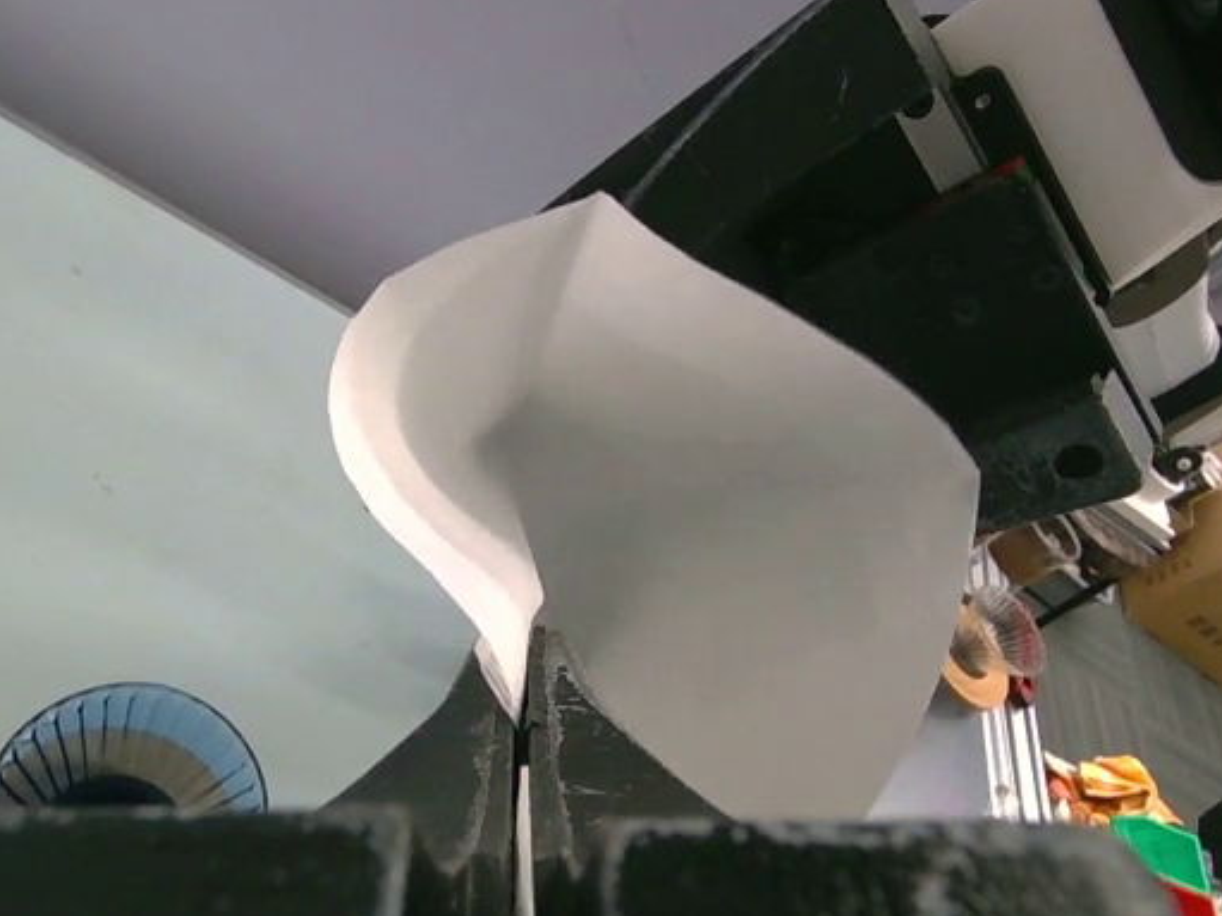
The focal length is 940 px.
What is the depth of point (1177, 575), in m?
2.929
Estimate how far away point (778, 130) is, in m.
0.157
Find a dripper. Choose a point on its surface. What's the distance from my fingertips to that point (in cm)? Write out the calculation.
Where the fingertips would meet: at (524, 646), depth ≈ 14.9 cm
Dripper: at (123, 752), depth ≈ 36.9 cm
Ahead = object depth - fingertip depth = 36.9 - 14.9 = 22.0 cm
Right of the fingertips ≈ -16.2 cm
Down from the fingertips ≈ 6.8 cm
Straight-line distance = sqrt(ahead^2 + right^2 + down^2) = sqrt(22.0^2 + (-16.2)^2 + 6.8^2) = 28.2 cm
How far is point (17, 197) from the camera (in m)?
0.685
